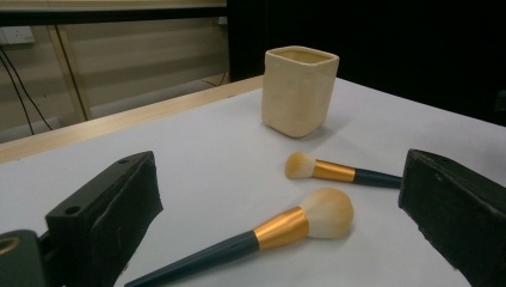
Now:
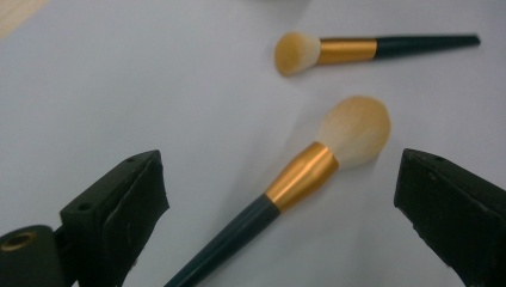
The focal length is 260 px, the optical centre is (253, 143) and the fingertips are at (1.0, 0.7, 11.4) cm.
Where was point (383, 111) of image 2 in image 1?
[347, 198]
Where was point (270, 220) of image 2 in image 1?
[250, 250]
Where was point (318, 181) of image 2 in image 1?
[291, 232]
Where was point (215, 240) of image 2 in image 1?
[204, 250]
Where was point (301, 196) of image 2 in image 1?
[277, 243]
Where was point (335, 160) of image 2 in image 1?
[306, 219]
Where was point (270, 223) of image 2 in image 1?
[249, 253]
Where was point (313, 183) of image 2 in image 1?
[287, 232]
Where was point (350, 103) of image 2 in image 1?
[323, 188]
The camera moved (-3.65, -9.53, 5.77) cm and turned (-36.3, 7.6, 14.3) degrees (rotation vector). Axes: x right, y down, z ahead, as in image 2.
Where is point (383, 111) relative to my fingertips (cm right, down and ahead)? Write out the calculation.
Match in image 1: (347, 198)
Lens distortion: small
With the camera's turn undone = (347, 198) rotated by (36.3, -7.6, -14.3) degrees = (305, 5)
Shift in y = 5 - 111 = -106 px
Pixels from centre = 5 - 143 = -138 px
Depth = (focal length * move down - pixels from centre * move ahead) / shift = (260 * (-9.53) - (-138) * 5.77) / (-106) = (-2477.8 - (-796.26)) / (-106) = -1681.54 / (-106) = 15.9 cm
Right of the camera = (x - centre x) * depth / focal length = (383 - 253) * 15.9 / 260 = 8.0 cm
Down from the camera = (y - centre y) * depth / focal length = (111 - 143) * 15.9 / 260 = -2.0 cm
From the fingertips = (right, down, depth) - fingertips = (8.0, -2.0, 15.9) - (1.0, 0.7, 11.4) = (7.0, -2.7, 4.5) cm
Between the fingers? no
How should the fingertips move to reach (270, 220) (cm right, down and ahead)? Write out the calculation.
Match in image 1: (250, 250)
Lens distortion: small
With the camera's turn undone = (250, 250) rotated by (36.3, -7.6, -14.3) degrees = (220, 82)
Shift in y = 82 - 220 = -138 px
Pixels from centre = 82 - 143 = -61 px
Depth = (focal length * move down - pixels from centre * move ahead) / shift = (260 * (-9.53) - (-61) * 5.77) / (-138) = (-2477.8 - (-351.97)) / (-138) = -2125.83 / (-138) = 15.4 cm
Right of the camera = (x - centre x) * depth / focal length = (270 - 253) * 15.4 / 260 = 1.0 cm
Down from the camera = (y - centre y) * depth / focal length = (220 - 143) * 15.4 / 260 = 4.6 cm
From the fingertips = (right, down, depth) - fingertips = (1.0, 4.6, 15.4) - (1.0, 0.7, 11.4) = (0.0, 3.9, 4.0) cm
Between the fingers? no
